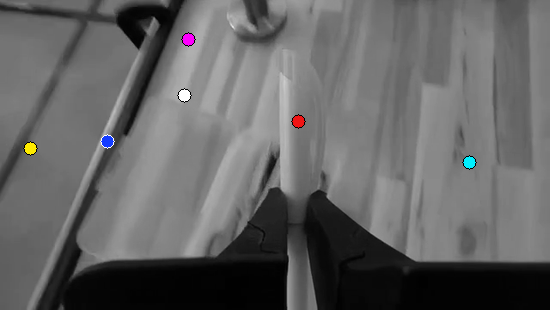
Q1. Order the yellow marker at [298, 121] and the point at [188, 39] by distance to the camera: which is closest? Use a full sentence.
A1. In this photo, of the yellow marker at [298, 121] and the point at [188, 39], the one closer to the camera is the yellow marker at [298, 121].

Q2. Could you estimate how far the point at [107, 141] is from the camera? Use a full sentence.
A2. In camera coordinates, the point at [107, 141] has a depth of 16.1 inches.

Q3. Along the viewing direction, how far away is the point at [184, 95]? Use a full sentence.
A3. Looking through the camera, the point at [184, 95] is about 17.1 inches away.

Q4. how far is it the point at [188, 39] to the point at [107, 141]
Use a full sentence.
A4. The estimated distance from the point at [107, 141] to the point at [188, 39] is 8.4 inches.

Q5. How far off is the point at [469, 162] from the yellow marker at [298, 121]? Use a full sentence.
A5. The 3D distance between the yellow marker at [298, 121] and the point at [469, 162] comes to 13.5 inches.

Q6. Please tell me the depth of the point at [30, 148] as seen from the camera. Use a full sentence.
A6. Relative to the camera, the point at [30, 148] sits at a depth of 58.4 inches.

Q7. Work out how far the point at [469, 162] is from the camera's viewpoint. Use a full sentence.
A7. Along the camera's viewing axis, the point at [469, 162] is 13.6 inches out.

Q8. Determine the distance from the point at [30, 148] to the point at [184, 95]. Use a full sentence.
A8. From the point at [30, 148] to the point at [184, 95] it is 62.2 inches.

